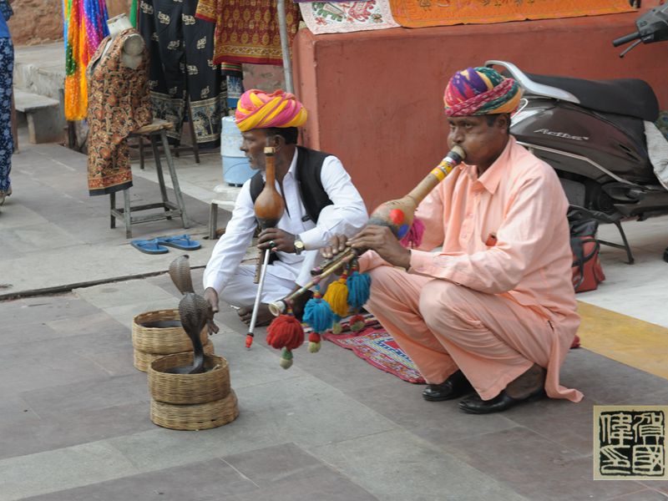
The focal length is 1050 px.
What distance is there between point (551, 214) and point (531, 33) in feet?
10.9

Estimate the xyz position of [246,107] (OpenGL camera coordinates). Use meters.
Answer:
(-0.37, 0.61, -4.44)

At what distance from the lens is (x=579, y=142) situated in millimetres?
5730

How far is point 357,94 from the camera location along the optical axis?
6.44 meters

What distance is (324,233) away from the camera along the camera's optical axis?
448 centimetres

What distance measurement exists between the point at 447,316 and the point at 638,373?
1.06 meters

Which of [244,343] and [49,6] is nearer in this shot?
[244,343]

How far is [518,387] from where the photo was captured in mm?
3957

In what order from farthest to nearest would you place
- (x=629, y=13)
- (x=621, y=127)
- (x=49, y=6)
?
(x=49, y=6) > (x=629, y=13) > (x=621, y=127)

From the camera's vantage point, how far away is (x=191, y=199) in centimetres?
789

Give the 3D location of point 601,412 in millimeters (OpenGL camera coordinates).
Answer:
(926, -559, -3643)

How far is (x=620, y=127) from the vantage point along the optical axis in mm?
5823

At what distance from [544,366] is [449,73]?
3092 mm

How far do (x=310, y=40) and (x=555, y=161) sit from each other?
5.41ft

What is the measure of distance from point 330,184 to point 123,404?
52.8 inches

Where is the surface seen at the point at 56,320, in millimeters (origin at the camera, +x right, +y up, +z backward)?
(-1413, -355, -5328)

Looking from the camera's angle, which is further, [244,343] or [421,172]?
[421,172]

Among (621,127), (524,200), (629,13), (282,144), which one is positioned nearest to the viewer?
(524,200)

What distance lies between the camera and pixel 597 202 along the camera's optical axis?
5907 mm

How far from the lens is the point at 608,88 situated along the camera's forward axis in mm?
5892

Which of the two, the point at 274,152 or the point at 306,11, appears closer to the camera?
the point at 274,152

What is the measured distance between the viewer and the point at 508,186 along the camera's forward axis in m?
3.84

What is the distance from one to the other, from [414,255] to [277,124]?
108 centimetres
